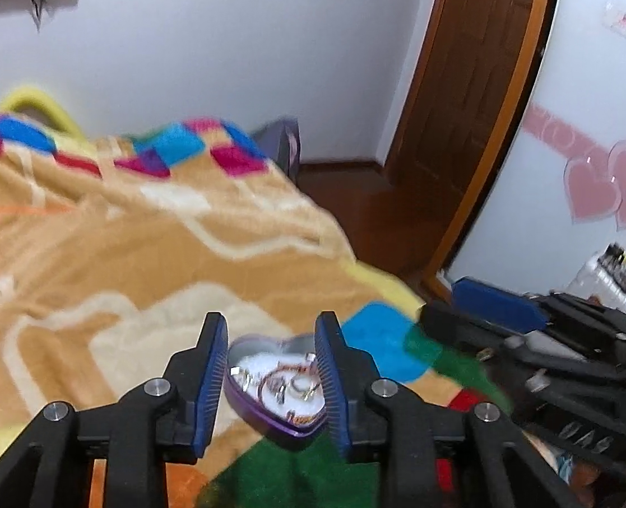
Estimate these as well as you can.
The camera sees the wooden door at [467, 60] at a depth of 158.6 centimetres.
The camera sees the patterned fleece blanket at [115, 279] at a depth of 30.0 centimetres.
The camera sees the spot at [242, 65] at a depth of 137.5 centimetres.
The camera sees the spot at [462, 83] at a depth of 166.3 centimetres.
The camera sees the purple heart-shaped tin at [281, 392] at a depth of 25.5 centimetres.
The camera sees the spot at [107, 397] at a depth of 22.0 centimetres.
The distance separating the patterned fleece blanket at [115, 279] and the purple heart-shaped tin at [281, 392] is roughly 19.4 centimetres.
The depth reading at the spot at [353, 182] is 215.1 centimetres.
